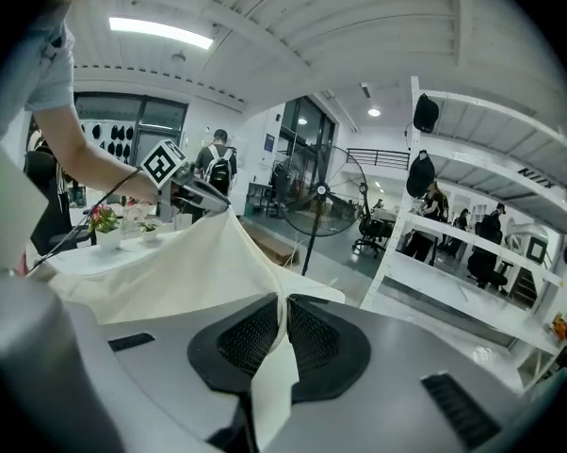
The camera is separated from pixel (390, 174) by 506.0 centimetres.
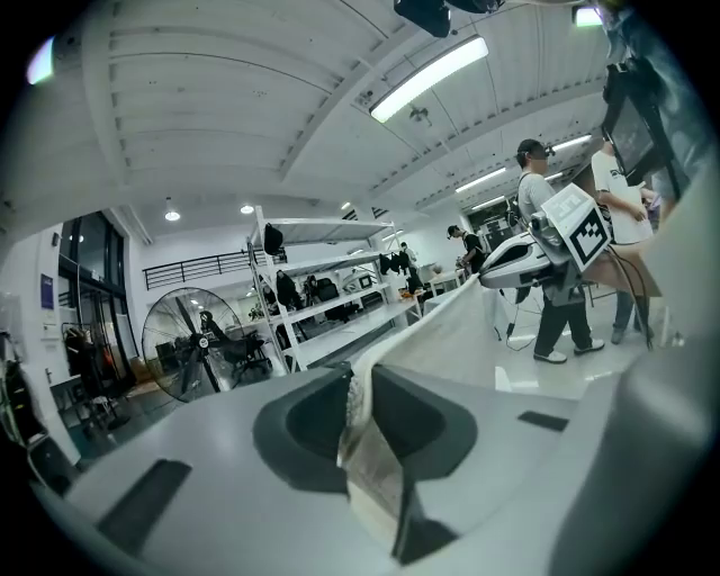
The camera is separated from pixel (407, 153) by 230.1 centimetres.
